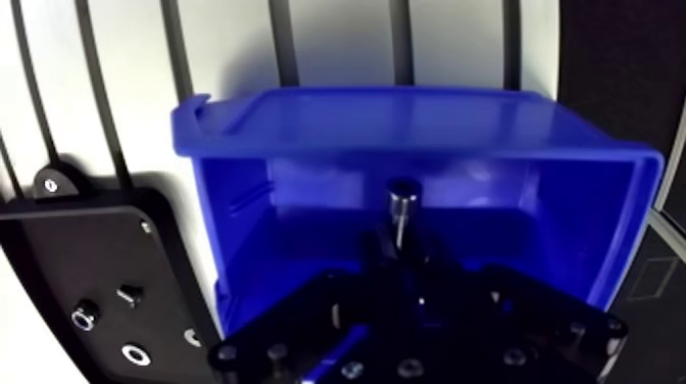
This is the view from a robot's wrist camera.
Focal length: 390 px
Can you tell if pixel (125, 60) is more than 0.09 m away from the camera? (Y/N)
Y.
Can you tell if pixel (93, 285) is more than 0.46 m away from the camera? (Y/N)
N.
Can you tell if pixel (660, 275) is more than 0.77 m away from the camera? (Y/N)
Y.
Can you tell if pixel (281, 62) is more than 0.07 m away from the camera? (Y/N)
Y.
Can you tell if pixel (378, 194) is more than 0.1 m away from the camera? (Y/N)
Y.
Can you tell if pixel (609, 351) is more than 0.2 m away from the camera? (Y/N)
N.
